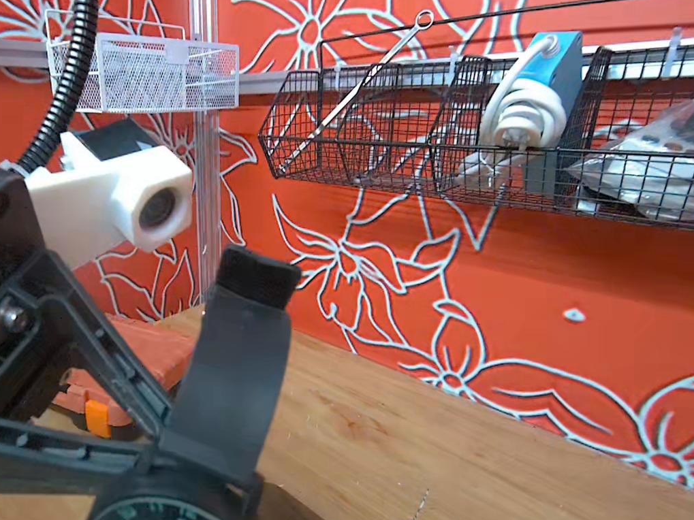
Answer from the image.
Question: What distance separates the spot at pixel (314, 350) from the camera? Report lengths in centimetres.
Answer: Somewhere near 76.4 cm.

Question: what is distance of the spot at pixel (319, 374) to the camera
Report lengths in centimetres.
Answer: Estimated at 69.9 cm.

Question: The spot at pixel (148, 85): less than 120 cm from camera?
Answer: Yes.

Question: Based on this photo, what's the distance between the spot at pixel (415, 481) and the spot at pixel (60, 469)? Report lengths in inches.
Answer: I'd say 18.4 in.

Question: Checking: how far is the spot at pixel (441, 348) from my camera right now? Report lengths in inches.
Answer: The camera is 28.3 in from the spot at pixel (441, 348).

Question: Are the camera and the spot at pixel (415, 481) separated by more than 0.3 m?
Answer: Yes.

